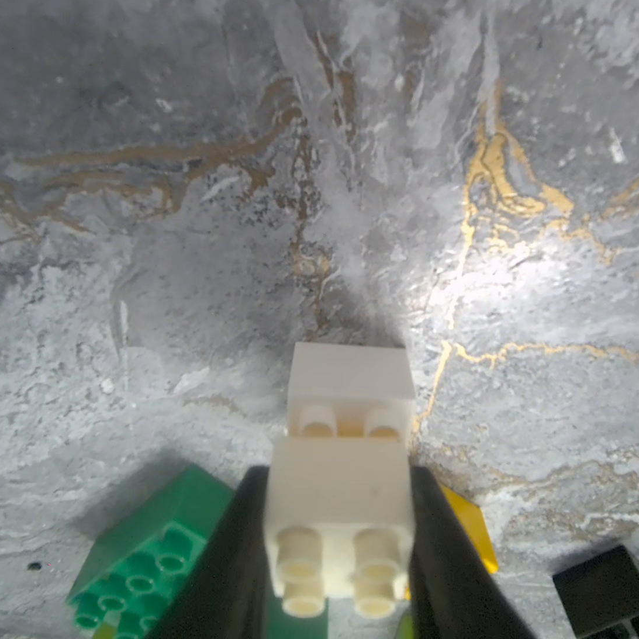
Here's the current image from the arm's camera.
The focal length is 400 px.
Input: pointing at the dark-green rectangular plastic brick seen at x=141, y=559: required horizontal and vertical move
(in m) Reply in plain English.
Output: To line the gripper up with the dark-green rectangular plastic brick seen at x=141, y=559, it should move 0.06 meters to the left and 0.04 meters down.
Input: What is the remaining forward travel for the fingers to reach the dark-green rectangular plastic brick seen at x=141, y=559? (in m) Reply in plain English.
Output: Counting only the direction the gripper points, the dark-green rectangular plastic brick seen at x=141, y=559 is ahead of the jaw tips by 0.01 meters.
